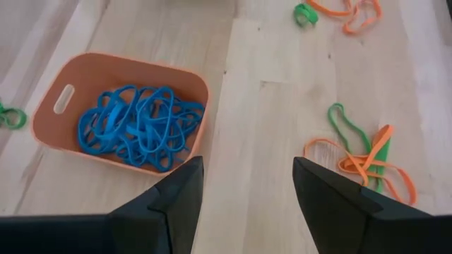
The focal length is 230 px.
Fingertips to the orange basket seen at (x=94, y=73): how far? roughly 22.3 centimetres
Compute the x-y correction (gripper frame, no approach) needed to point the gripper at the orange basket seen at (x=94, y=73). left 15.5 centimetres; up 2.4 centimetres
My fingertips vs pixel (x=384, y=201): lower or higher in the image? higher
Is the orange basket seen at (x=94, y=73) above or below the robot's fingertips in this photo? above
